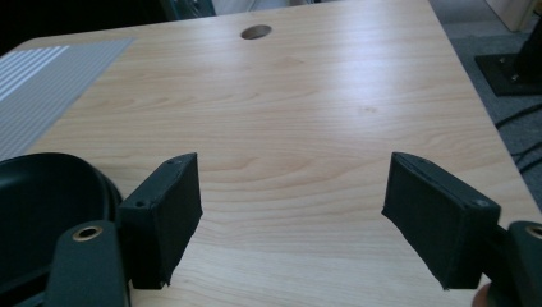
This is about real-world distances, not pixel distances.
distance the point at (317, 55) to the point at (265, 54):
7.2 centimetres
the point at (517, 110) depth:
115.4 centimetres
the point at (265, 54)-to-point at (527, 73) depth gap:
87.2 centimetres
